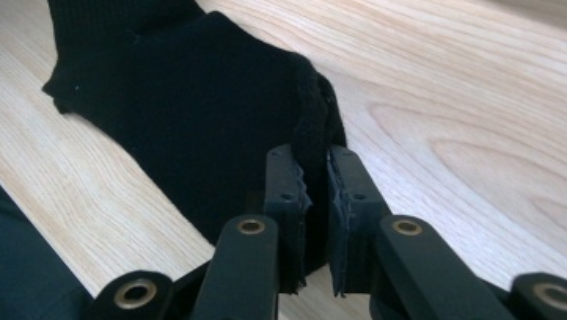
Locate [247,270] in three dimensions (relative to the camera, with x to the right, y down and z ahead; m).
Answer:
(-0.006, 0.018, 0.054)

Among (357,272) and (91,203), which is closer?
(357,272)

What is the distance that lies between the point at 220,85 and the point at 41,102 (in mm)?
109

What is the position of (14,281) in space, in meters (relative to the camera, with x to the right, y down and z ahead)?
(-0.167, 0.076, 0.211)

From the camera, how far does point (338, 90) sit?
0.151 metres

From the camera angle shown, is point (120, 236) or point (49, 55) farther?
point (49, 55)

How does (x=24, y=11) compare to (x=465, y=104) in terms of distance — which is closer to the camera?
(x=465, y=104)

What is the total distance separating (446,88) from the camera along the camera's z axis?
140mm

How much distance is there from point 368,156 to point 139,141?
104mm

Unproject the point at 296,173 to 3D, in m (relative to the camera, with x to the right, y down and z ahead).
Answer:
(0.003, 0.003, 0.083)

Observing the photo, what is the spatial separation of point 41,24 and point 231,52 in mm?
137

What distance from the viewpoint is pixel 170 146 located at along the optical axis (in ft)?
0.501

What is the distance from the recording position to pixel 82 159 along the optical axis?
6.60 inches

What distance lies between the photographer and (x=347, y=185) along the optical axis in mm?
73

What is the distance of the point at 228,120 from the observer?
14.8 cm

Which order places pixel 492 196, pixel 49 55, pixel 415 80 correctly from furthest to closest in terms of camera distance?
pixel 49 55
pixel 415 80
pixel 492 196

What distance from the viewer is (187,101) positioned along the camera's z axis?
15.9 cm

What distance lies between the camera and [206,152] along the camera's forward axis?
0.145 m

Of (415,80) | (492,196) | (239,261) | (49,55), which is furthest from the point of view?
(49,55)

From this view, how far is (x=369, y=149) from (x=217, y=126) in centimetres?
6.5

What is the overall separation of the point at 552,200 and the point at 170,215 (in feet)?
0.479

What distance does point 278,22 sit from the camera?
16.9 cm

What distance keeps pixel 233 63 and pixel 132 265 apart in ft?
0.329
